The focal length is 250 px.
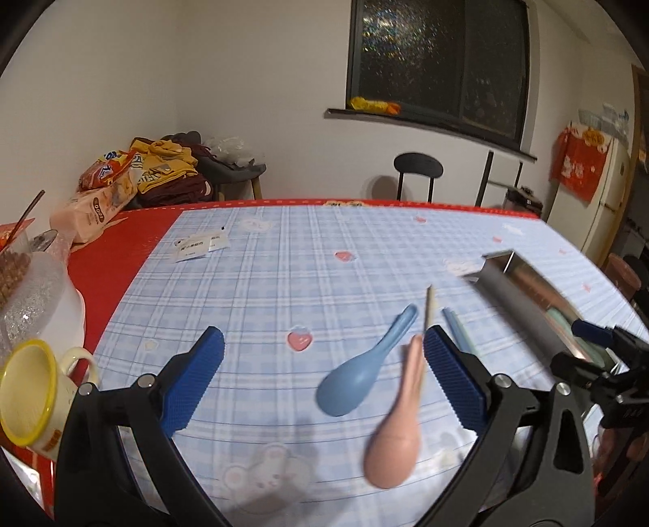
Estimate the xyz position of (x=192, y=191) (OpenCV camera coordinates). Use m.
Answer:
(-0.384, -0.200, 0.636)

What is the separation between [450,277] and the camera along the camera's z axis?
0.335m

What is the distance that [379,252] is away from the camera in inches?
14.90

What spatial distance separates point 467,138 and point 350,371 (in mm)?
1510

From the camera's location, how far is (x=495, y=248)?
1.366 feet

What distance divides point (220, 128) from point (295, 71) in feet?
1.464

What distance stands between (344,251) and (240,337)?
0.204 metres

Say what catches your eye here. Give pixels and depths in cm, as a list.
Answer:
- desk (284, 284): 30.6 cm
- pink spoon (400, 422): 15.9 cm
- blue spoon (367, 369): 19.6 cm

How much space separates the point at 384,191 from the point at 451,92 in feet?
2.601

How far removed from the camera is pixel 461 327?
0.255 metres

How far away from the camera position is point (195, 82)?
84.1cm

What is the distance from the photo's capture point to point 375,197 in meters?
1.328

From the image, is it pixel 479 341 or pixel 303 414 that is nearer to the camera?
pixel 303 414

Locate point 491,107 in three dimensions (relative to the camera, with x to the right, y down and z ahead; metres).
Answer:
(1.132, -1.039, 1.175)

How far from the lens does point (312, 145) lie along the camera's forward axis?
3.699ft

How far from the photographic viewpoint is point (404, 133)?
113.4 cm

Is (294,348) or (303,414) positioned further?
(294,348)
